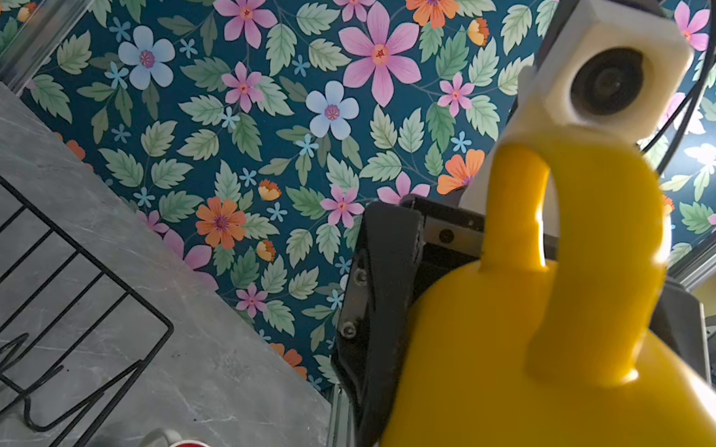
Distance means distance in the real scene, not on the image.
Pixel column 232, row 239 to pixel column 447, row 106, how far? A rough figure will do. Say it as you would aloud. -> four hundred thirty-five millimetres
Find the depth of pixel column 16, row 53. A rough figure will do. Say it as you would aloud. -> seven hundred thirty-one millimetres
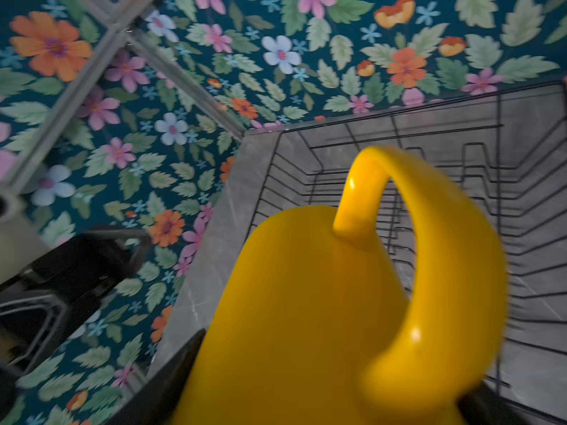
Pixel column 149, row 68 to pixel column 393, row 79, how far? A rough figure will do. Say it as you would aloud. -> six hundred forty-five millimetres
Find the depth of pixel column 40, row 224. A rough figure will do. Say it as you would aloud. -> five hundred eighty-nine millimetres
